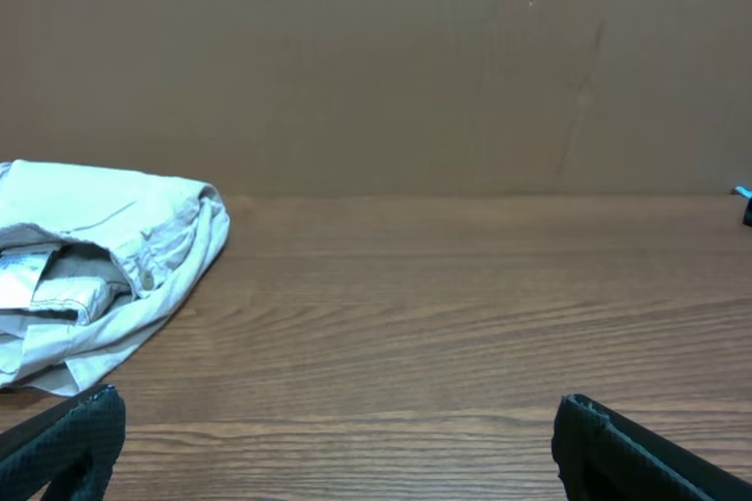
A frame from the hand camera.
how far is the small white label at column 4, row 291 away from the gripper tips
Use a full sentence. The gap from the gripper tips to the small white label at column 4, row 291 is around 34.5 cm.
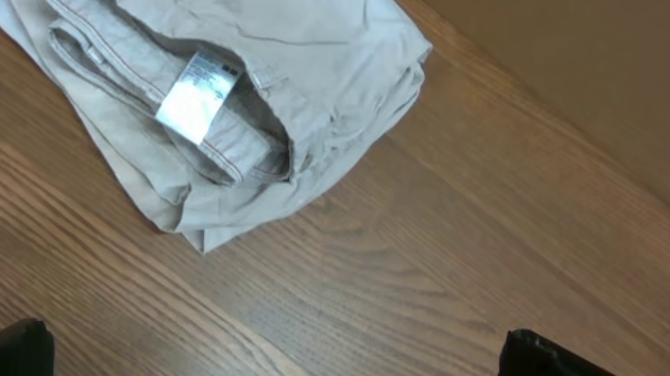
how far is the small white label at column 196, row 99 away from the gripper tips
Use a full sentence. The gap from the gripper tips to the small white label at column 196, row 99 is around 26.3 cm.
